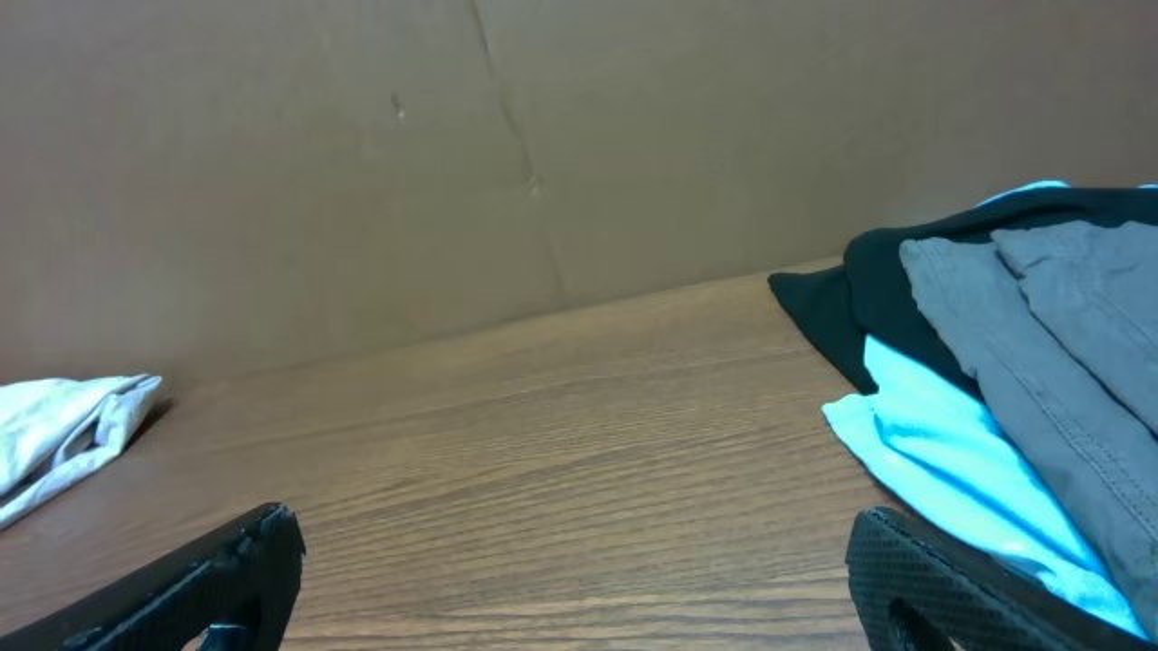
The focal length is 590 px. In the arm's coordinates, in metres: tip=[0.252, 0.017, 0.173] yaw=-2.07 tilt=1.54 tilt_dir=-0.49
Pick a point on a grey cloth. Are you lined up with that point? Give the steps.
Grey cloth: pixel (1082, 442)
Spot straight below the gripper: below the picture
Error right in the picture ≈ 0.202 m
Error up in the picture ≈ 0.148 m
Picture right, in the arm's axes = (cos(yaw), sin(yaw)) = (cos(-2.07), sin(-2.07)) = (-0.479, -0.878)
Picture up, in the arm's axes = (-sin(yaw), cos(yaw)) = (0.878, -0.479)
Move = error right × picture right + error up × picture up = 0.202 × (-0.479, -0.878) + 0.148 × (0.878, -0.479) = (0.033, -0.248) m
Target = tip + move = (0.252, 0.017) + (0.033, -0.248) = (0.285, -0.231) m
Length of the move = √(0.033² + (-0.248)²) = 0.250 m
Lined up (within 0.02 m)? 0.250 ≥ 0.02, so no
